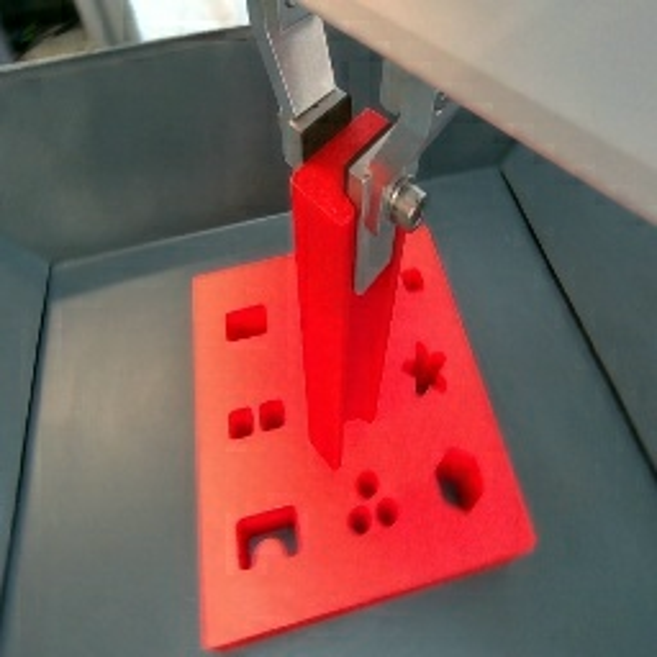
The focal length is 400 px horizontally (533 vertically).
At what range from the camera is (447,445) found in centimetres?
30.2

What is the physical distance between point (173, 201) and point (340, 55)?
0.683ft

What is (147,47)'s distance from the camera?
361 millimetres

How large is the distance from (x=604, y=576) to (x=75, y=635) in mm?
405

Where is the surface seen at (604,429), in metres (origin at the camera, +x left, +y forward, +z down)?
(-0.255, 0.357, 0.069)

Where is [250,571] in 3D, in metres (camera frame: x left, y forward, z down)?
(0.048, 0.269, 0.123)

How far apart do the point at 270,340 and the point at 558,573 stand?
0.878 ft

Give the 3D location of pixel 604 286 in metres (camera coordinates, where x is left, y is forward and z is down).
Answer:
(-0.266, 0.372, -0.030)

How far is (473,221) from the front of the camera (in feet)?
1.509

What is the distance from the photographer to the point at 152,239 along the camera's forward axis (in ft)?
1.476

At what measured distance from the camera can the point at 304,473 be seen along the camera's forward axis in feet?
0.966

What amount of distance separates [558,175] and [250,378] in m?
0.352

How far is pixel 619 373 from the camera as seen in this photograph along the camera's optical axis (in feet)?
1.184

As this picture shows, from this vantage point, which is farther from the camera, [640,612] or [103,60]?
[103,60]

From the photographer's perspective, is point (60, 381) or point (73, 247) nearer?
point (60, 381)

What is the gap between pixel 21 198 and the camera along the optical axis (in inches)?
15.55

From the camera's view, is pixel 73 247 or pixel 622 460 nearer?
pixel 622 460

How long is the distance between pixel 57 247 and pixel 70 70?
146 mm

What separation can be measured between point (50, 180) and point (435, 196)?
41.3cm

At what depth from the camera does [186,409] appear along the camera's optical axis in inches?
14.56

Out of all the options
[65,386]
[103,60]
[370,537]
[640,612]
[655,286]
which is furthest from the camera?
[65,386]

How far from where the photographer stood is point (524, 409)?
0.366 metres

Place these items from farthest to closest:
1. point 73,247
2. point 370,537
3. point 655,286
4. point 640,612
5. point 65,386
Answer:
1. point 73,247
2. point 65,386
3. point 655,286
4. point 640,612
5. point 370,537
